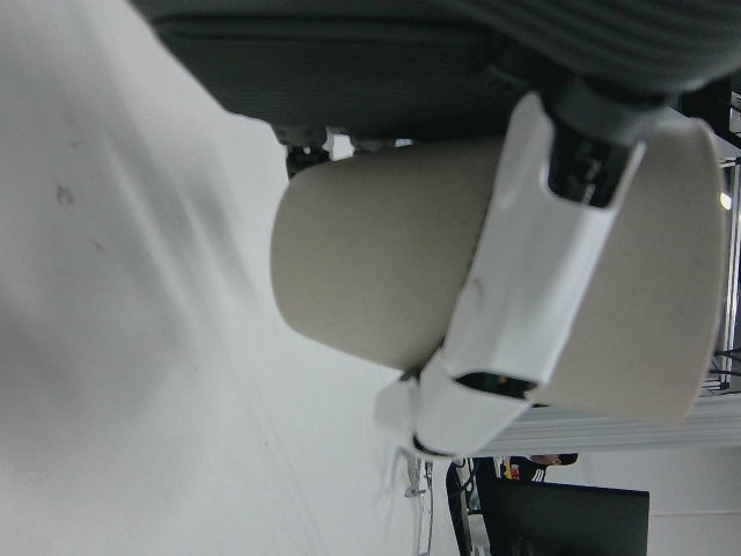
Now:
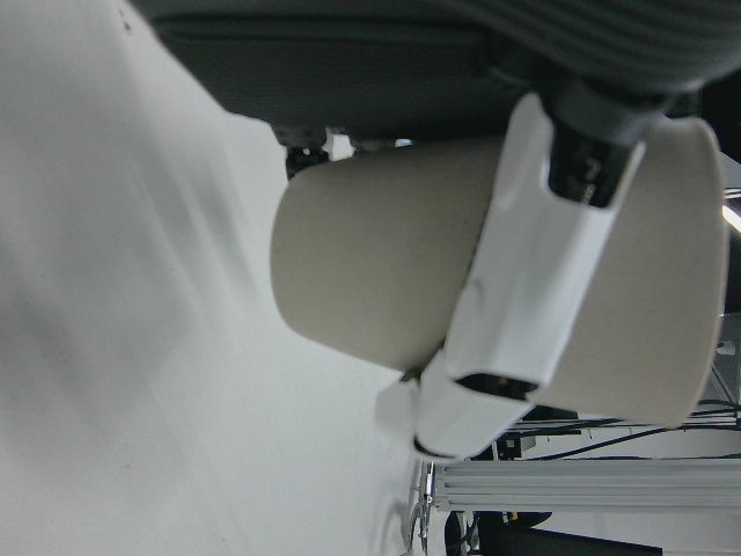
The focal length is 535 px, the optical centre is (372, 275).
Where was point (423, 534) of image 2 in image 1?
[428, 475]
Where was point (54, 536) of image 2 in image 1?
[151, 413]
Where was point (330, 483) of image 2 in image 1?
[348, 416]
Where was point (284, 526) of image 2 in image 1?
[313, 444]
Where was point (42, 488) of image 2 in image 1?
[140, 374]
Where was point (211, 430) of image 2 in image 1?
[254, 352]
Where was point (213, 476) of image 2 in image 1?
[258, 390]
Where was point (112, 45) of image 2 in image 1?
hidden
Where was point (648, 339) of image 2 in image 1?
moved
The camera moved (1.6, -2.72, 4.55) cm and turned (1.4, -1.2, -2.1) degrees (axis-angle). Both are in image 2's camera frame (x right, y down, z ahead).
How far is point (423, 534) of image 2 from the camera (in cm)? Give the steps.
Match in image 1: (428, 475)
Lens distortion: small
With the camera's turn undone = (428, 475) rotated by (-1.4, 1.2, 2.1) degrees = (432, 493)
Parallax in y = 493 - 534 = -41 px
Pixels from centre = 493 - 275 = 218 px
Depth = (focal length * move down - pixels from centre * move ahead) / parallax = (535 * (-2.72) - 218 * 4.55) / (-41) = (-1455.2 - 991.9) / (-41) = -2447.1 / (-41) = 59.7 cm
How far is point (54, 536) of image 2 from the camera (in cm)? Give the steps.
Match in image 1: (151, 413)
Lens distortion: small
With the camera's turn undone = (151, 413) rotated by (-1.4, 1.2, 2.1) degrees = (158, 418)
Parallax in y = 418 - 536 = -118 px
Pixels from centre = 418 - 275 = 143 px
Depth = (focal length * move down - pixels from centre * move ahead) / parallax = (535 * (-2.72) - 143 * 4.55) / (-118) = (-1455.2 - 650.65) / (-118) = -2105.85 / (-118) = 17.8 cm
